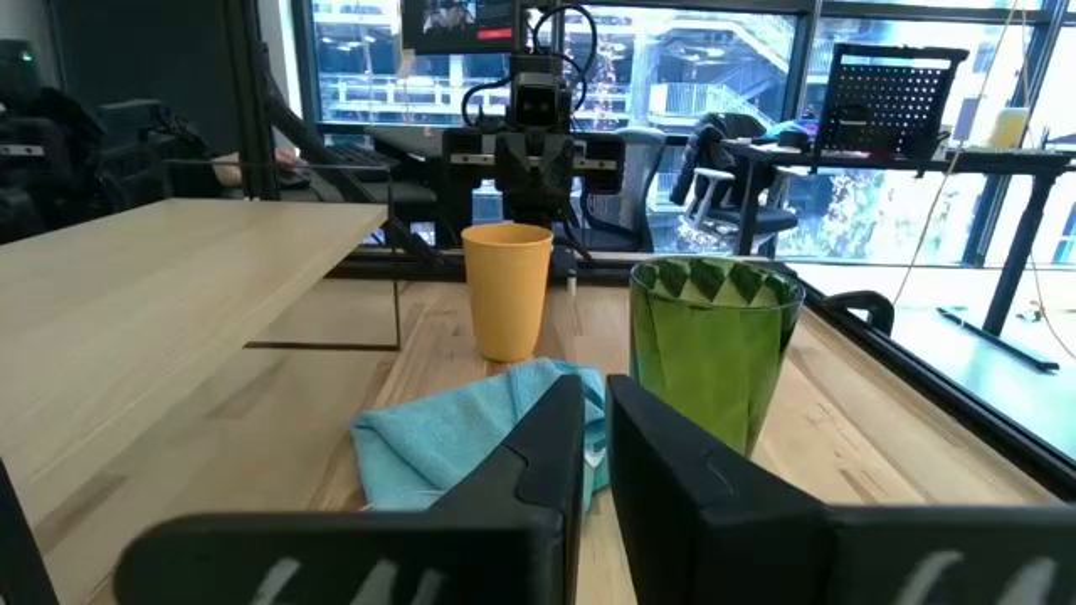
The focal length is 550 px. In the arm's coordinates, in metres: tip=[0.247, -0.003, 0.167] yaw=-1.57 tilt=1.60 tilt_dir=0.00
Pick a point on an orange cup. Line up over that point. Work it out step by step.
Orange cup: pixel (506, 246)
Going straight down, the gripper lands: below the image
Offset right in the image ≈ -0.045 m
Offset up in the image ≈ 0.375 m
Image right, in the arm's axes = (cos(yaw), sin(yaw)) = (cos(-1.57), sin(-1.57)) = (0.001, -1.000)
Image up, in the arm's axes = (-sin(yaw), cos(yaw)) = (1.000, 0.001)
Move = offset right × image right + offset up × image up = -0.045 × (0.001, -1.000) + 0.375 × (1.000, 0.001) = (0.375, 0.045) m
Target = tip + move = (0.247, -0.003) + (0.375, 0.045) = (0.622, 0.042) m
Distance to move = √(0.375² + 0.045²) = 0.378 m
Lined up already (within 0.02 m)? 0.378 ≥ 0.02, so no
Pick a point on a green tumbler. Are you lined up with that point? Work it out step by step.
Green tumbler: pixel (745, 326)
Going straight down, the gripper lands: below the image
Offset right in the image ≈ 0.092 m
Offset up in the image ≈ 0.163 m
Image right, in the arm's axes = (cos(yaw), sin(yaw)) = (cos(-1.57), sin(-1.57)) = (0.001, -1.000)
Image up, in the arm's axes = (-sin(yaw), cos(yaw)) = (1.000, 0.001)
Move = offset right × image right + offset up × image up = 0.092 × (0.001, -1.000) + 0.163 × (1.000, 0.001) = (0.163, -0.092) m
Target = tip + move = (0.247, -0.003) + (0.163, -0.092) = (0.410, -0.095) m
Distance to move = √(0.163² + (-0.092)²) = 0.187 m
Lined up (within 0.02 m)? 0.187 ≥ 0.02, so no
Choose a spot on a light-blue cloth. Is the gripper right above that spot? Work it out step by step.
Light-blue cloth: pixel (424, 439)
Going straight down, the gripper lands: below the image
Offset right in the image ≈ -0.089 m
Offset up in the image ≈ 0.238 m
Image right, in the arm's axes = (cos(yaw), sin(yaw)) = (cos(-1.57), sin(-1.57)) = (0.001, -1.000)
Image up, in the arm's axes = (-sin(yaw), cos(yaw)) = (1.000, 0.001)
Move = offset right × image right + offset up × image up = -0.089 × (0.001, -1.000) + 0.238 × (1.000, 0.001) = (0.238, 0.089) m
Target = tip + move = (0.247, -0.003) + (0.238, 0.089) = (0.485, 0.086) m
Distance to move = √(0.238² + 0.089²) = 0.254 m
Lined up (within 0.02 m)? 0.254 ≥ 0.02, so no
